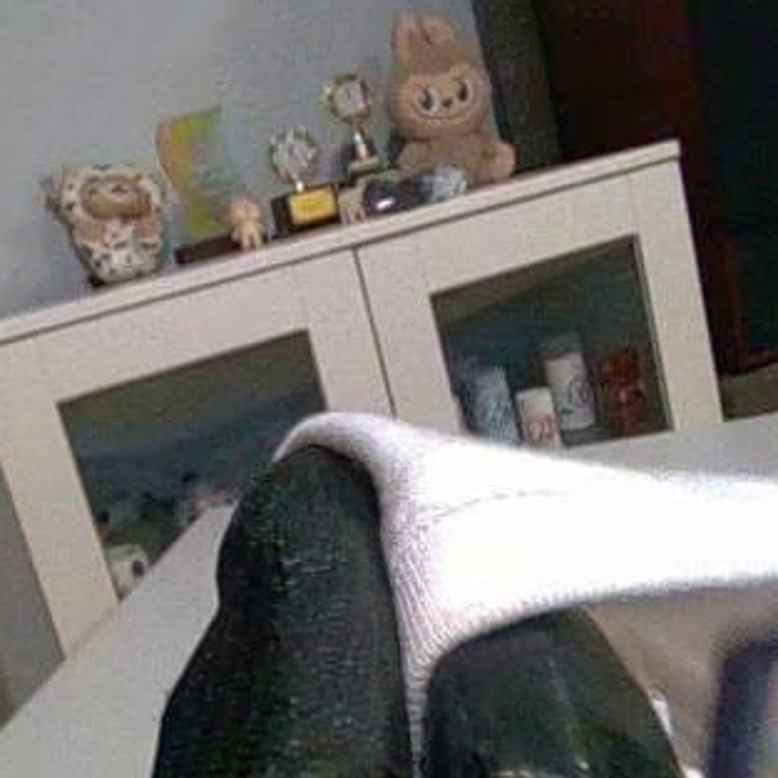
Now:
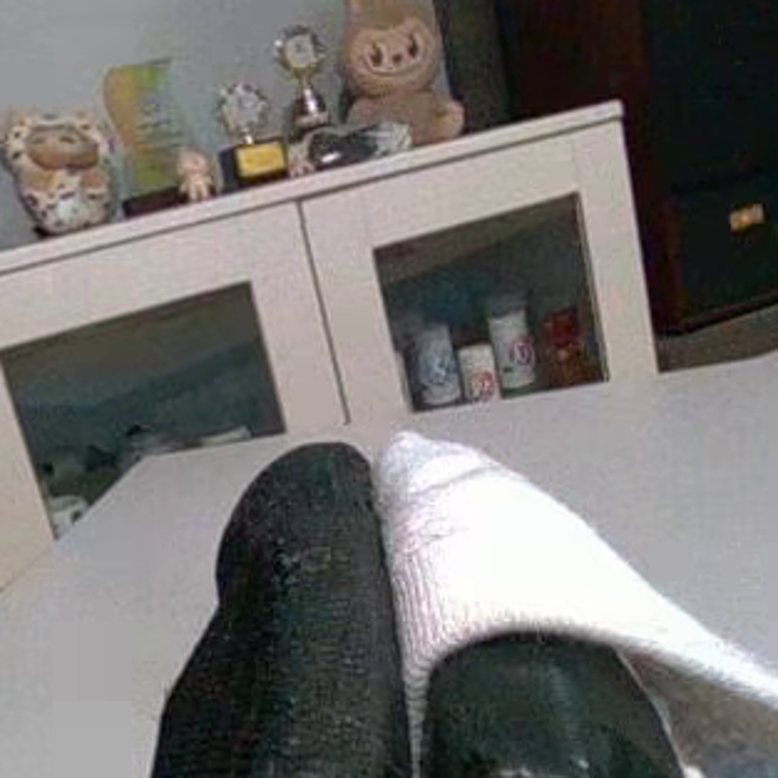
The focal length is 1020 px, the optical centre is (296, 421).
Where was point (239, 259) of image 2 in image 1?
[296, 307]
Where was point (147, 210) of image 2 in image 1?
[201, 258]
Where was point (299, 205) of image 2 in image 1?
[355, 251]
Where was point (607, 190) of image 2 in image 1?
[665, 230]
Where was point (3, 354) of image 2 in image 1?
[63, 404]
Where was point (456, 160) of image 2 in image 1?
[511, 204]
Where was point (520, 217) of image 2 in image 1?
[577, 259]
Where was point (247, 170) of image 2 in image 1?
[299, 216]
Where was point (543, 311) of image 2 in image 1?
[600, 351]
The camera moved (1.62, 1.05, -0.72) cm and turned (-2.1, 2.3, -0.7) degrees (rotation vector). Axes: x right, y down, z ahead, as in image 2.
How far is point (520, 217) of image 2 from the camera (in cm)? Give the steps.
Same point in image 1: (577, 259)
Lens distortion: small
With the camera's turn undone = (577, 259) rotated by (2.1, -2.3, 0.7) degrees = (537, 225)
Parallax in x = 537 - 520 = 17 px
Pixels from centre = 537 - 296 = 241 px
Depth = (focal length · move right - pixels from centre · move ahead) / parallax = (1020 · 1.62 - 241 · (-0.72)) / 17 = (1652.4 - (-173.52)) / 17 = 1825.92 / 17 = 107.4 cm
